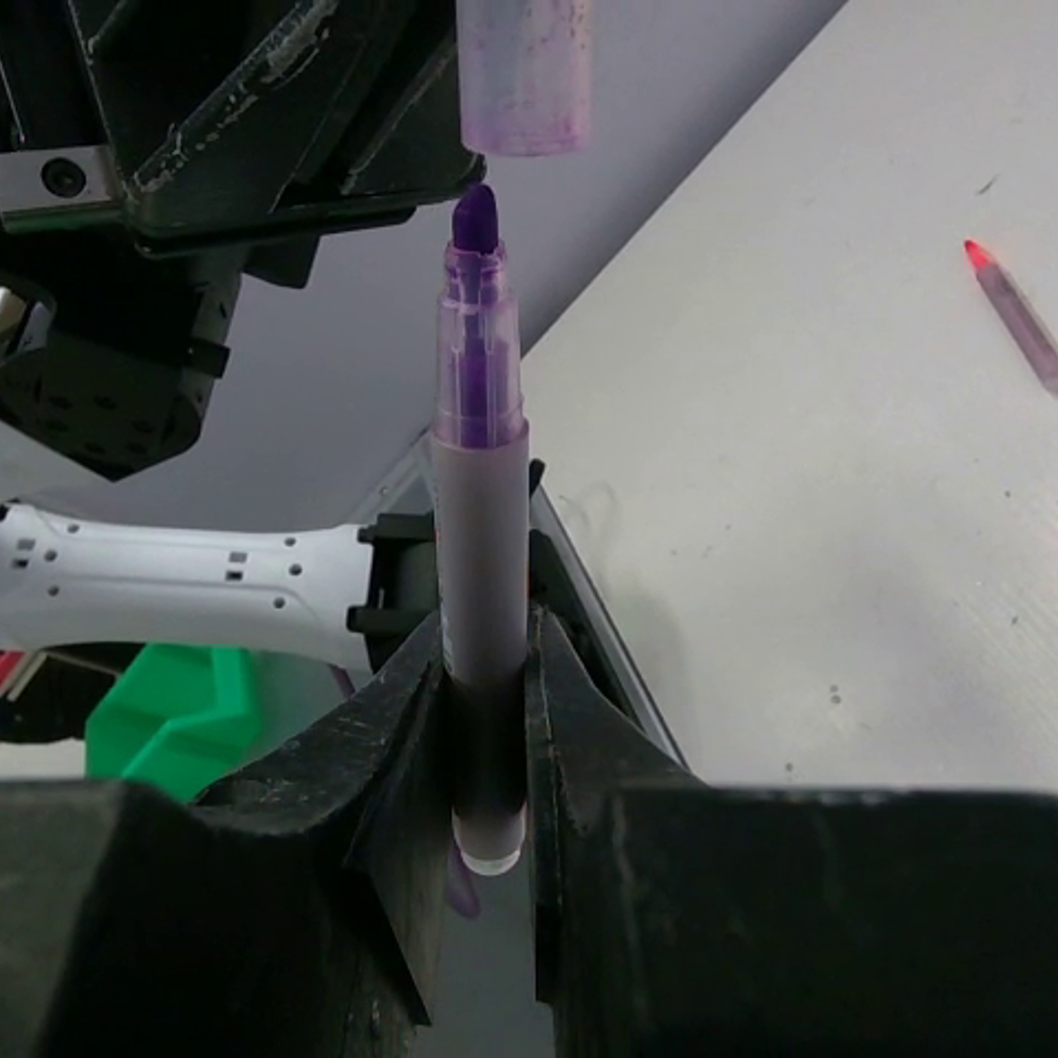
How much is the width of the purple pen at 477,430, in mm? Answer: 11 millimetres
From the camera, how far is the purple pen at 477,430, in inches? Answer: 3.7 inches
